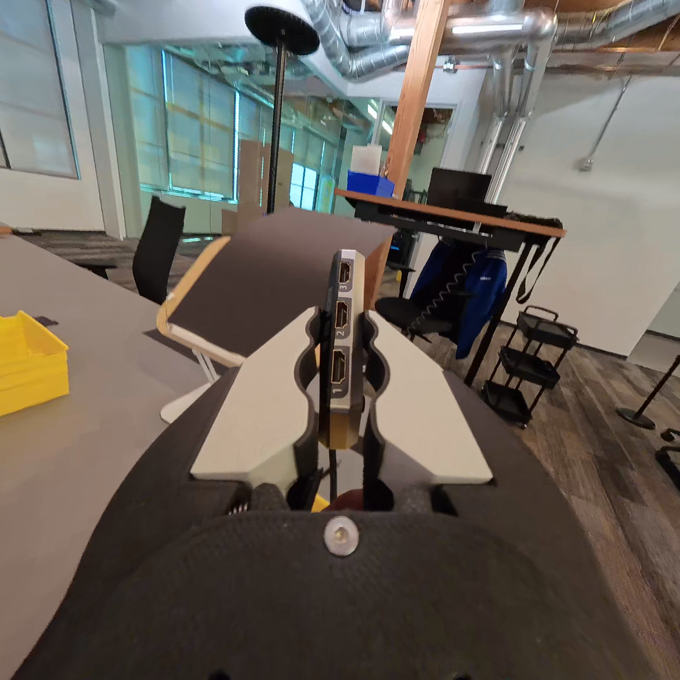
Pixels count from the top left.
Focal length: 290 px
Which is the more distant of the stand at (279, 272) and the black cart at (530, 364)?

The black cart.

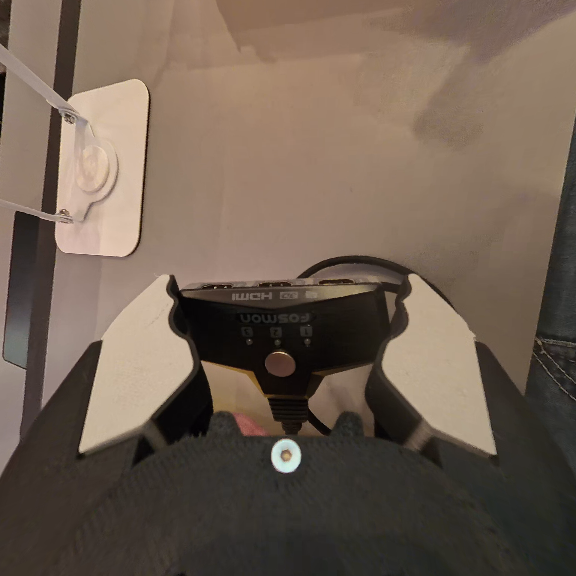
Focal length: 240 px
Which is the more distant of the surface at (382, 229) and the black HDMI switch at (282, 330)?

The surface at (382, 229).

